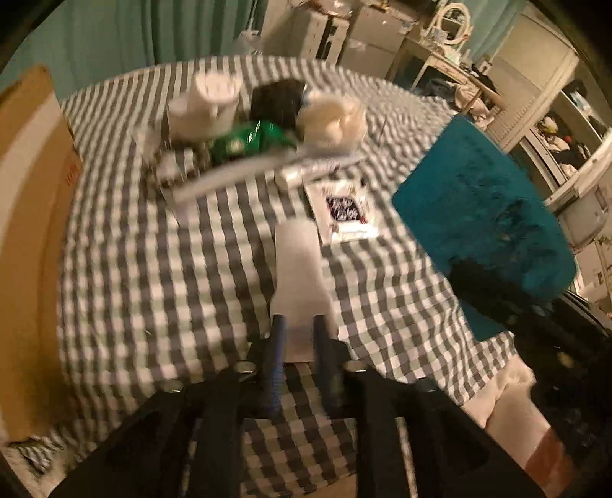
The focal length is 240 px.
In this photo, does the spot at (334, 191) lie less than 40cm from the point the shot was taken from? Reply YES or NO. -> YES
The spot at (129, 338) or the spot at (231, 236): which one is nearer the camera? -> The spot at (129, 338) is nearer.
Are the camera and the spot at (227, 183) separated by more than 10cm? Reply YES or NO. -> YES
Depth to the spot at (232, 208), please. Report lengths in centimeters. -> Somewhere near 18.9cm.
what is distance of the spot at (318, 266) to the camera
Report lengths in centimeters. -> The depth is 15.2cm.
